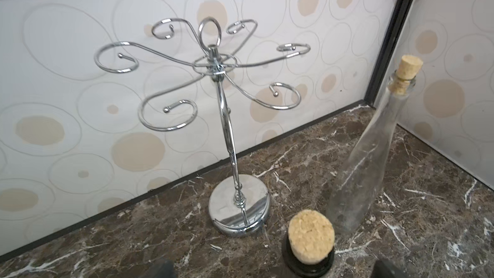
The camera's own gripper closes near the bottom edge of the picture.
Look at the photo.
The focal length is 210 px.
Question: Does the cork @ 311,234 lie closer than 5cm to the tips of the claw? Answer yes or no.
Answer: Yes

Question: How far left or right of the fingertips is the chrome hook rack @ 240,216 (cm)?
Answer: Approximately 6.9cm to the left.

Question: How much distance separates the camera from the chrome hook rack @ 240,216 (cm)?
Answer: Maybe 45.8cm.

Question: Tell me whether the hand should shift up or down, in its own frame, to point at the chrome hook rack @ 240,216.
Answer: The gripper should go down.

